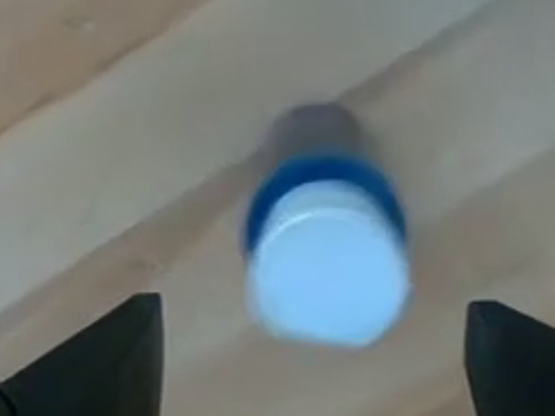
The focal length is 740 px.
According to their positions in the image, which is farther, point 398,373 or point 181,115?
point 398,373

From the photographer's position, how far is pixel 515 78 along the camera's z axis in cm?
21.7

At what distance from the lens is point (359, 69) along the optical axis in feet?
0.715

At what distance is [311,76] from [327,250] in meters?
0.100

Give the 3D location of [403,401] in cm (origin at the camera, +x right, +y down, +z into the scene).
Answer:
(4.2, 6.5, 25.1)

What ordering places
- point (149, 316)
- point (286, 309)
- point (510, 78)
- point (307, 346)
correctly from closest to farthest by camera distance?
point (149, 316) < point (286, 309) < point (510, 78) < point (307, 346)

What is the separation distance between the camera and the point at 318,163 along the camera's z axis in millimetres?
156

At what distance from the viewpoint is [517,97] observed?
21.9cm

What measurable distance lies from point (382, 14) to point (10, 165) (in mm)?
123

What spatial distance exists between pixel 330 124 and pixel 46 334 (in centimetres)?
11.8

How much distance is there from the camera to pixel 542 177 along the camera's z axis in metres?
0.226

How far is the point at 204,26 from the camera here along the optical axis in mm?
215

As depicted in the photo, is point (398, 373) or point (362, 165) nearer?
point (362, 165)

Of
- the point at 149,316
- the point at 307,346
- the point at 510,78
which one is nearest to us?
the point at 149,316

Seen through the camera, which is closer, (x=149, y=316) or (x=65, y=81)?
(x=149, y=316)

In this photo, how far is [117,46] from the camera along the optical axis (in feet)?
0.714

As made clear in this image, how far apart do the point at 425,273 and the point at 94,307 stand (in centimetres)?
10.8

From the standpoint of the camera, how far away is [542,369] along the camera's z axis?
8.4cm

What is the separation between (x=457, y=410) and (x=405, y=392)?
1.9cm

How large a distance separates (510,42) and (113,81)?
4.60 inches

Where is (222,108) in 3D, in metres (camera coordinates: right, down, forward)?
(-0.017, -0.030, 0.222)

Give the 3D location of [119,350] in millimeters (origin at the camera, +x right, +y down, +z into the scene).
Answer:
(-18, 17, 85)

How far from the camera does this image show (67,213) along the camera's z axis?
0.765 ft
